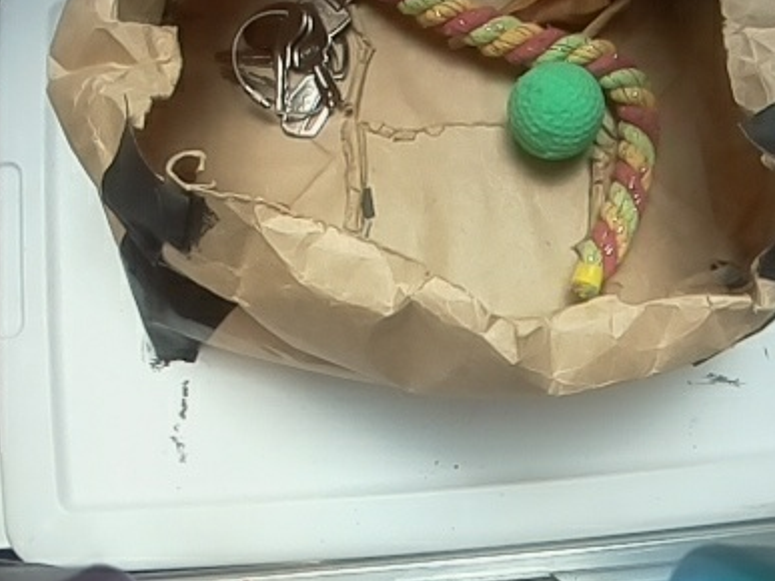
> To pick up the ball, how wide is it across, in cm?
Approximately 4.4 centimetres
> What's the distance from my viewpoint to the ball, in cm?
Approximately 28.9 centimetres
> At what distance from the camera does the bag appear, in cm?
Approximately 20.2 centimetres
